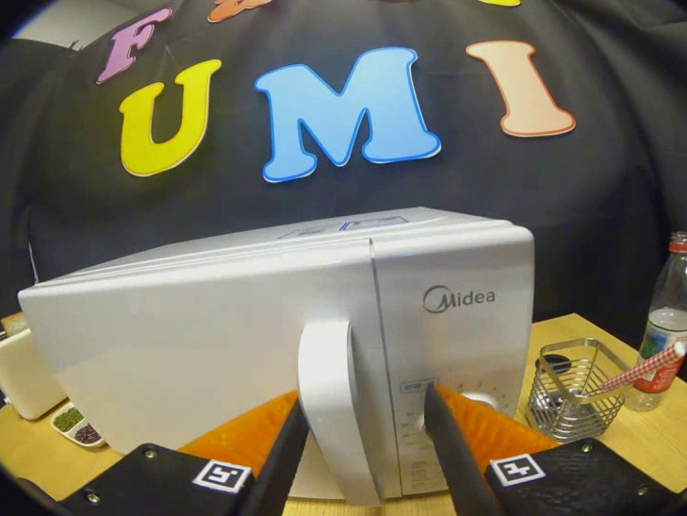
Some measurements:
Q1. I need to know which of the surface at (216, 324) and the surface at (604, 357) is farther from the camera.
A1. the surface at (604, 357)

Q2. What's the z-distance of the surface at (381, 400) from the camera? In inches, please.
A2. 4.8 inches

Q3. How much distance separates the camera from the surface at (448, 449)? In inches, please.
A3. 3.4 inches

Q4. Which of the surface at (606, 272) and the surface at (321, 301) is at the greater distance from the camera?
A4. the surface at (606, 272)

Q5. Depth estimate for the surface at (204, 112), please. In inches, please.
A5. 20.3 inches

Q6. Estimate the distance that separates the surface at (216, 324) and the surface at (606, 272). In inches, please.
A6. 22.3 inches

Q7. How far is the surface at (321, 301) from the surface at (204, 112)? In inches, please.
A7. 23.8 inches

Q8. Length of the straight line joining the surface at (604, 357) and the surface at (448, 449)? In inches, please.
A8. 8.7 inches

